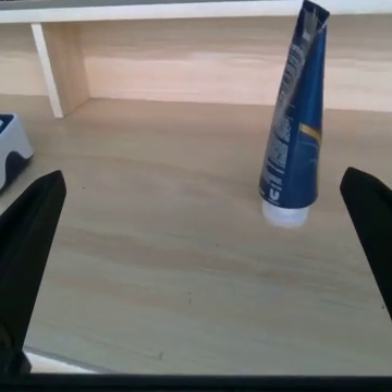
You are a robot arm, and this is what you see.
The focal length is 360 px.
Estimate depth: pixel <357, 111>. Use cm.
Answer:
roughly 56.8 cm
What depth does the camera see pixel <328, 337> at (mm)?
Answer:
roughly 251 mm
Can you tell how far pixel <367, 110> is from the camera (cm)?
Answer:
roughly 56.7 cm
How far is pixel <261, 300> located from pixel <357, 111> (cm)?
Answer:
roughly 40.9 cm
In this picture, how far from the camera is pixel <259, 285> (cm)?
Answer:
roughly 29.1 cm
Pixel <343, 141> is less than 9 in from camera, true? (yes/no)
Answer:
no
